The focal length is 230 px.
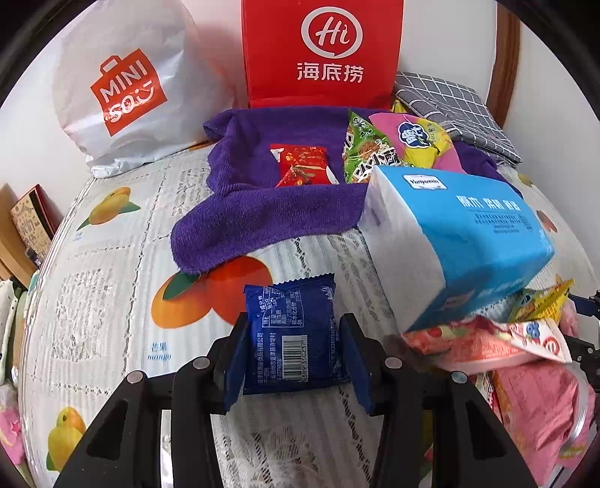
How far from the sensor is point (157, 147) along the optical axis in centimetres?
24.5

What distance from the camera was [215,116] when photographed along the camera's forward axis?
23.7cm

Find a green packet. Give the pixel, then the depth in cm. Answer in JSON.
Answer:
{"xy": [364, 154], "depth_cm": 18.0}

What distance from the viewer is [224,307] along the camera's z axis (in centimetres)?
13.1

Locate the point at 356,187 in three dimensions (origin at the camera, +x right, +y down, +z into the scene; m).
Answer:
(0.041, -0.049, 0.146)

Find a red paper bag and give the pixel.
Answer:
(323, 53)

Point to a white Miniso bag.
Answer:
(128,94)

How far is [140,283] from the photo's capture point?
0.14m

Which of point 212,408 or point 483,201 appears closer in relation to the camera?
point 212,408

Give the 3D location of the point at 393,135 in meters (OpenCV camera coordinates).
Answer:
(0.100, -0.129, 0.197)

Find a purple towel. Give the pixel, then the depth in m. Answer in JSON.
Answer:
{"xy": [263, 210], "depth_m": 0.140}

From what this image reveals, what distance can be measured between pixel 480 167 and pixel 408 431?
33.0cm

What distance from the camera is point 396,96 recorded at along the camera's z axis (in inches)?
11.62

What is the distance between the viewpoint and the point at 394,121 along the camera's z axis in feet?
0.65

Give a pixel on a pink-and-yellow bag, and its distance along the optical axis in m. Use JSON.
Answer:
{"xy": [416, 139], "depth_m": 0.182}

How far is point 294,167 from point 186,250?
10.9 centimetres

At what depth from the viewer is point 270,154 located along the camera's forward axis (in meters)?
0.24

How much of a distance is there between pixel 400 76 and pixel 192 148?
1.373ft

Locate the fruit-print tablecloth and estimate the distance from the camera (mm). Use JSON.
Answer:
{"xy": [113, 263], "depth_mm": 147}

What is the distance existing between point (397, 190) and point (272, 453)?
148 millimetres

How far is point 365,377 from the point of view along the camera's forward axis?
0.07 meters

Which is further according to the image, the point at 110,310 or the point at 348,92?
the point at 348,92

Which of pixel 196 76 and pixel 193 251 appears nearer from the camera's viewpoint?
pixel 193 251
